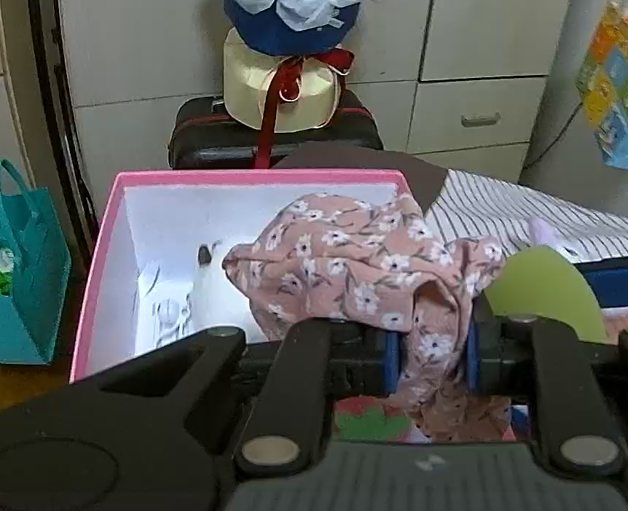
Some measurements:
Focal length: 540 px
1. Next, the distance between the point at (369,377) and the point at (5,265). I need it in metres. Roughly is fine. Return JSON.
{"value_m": 0.96}
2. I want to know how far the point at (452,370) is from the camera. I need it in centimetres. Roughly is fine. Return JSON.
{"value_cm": 12}
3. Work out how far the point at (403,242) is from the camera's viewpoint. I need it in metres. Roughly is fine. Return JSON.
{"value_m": 0.12}
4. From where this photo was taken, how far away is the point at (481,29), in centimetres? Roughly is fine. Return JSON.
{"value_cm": 102}
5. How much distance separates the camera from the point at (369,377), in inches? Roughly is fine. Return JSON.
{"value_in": 4}
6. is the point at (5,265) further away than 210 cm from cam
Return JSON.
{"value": false}
